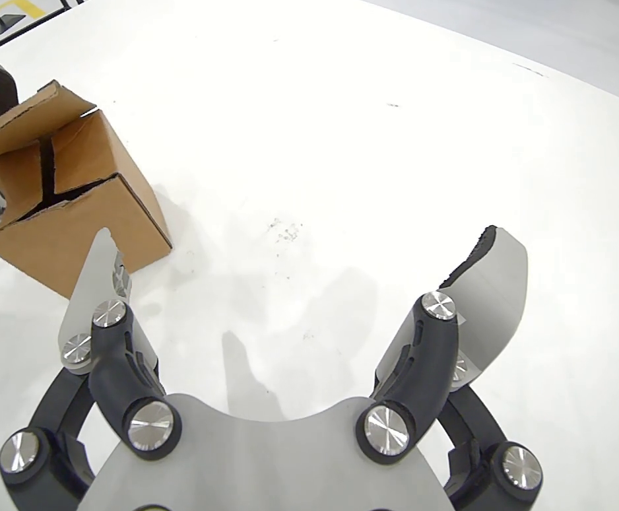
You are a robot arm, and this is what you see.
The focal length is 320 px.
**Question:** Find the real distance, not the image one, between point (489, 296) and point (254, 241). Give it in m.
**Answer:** That's roughly 0.183 metres.

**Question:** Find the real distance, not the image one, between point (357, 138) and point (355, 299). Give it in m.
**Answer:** That's roughly 0.146 metres.

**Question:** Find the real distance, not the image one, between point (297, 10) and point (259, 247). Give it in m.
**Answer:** That's roughly 0.352 metres.

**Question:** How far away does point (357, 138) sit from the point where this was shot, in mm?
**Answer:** It's 277 millimetres away.

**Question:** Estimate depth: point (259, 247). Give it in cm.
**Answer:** 23.6 centimetres.

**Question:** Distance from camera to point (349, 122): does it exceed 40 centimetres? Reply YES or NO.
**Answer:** NO

